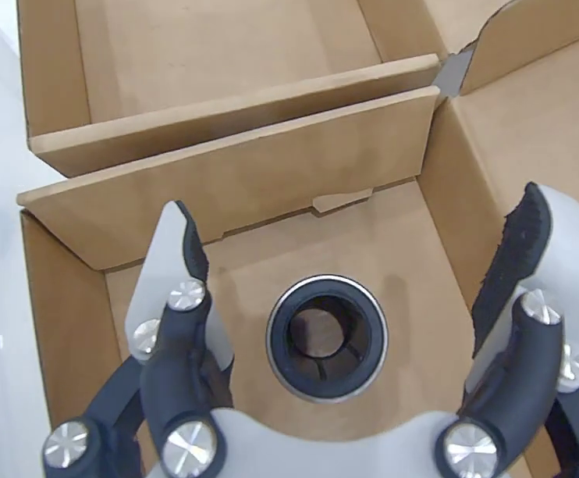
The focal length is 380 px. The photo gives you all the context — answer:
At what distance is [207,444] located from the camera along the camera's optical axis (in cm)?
6.4

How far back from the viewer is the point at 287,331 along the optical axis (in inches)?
6.42

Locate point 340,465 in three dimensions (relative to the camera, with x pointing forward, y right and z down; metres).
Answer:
(0.061, 0.008, 0.035)

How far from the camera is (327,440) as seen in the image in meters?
0.215

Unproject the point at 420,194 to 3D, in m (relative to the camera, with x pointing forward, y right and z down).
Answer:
(0.232, 0.083, -0.028)

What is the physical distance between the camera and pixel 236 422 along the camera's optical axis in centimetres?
6.8

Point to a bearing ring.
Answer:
[327,337]

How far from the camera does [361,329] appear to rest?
165mm

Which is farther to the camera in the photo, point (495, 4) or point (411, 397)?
point (411, 397)

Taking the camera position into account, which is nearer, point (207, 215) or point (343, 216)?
point (207, 215)

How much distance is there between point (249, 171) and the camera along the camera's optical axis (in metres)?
0.191

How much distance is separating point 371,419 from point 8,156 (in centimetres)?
21.8

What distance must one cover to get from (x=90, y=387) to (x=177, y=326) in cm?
13.6

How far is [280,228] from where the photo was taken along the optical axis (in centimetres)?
23.4

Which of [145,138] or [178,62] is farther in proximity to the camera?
[178,62]

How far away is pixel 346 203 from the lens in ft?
0.735

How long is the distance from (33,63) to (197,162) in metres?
0.104

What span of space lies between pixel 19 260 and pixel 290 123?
4.96 inches
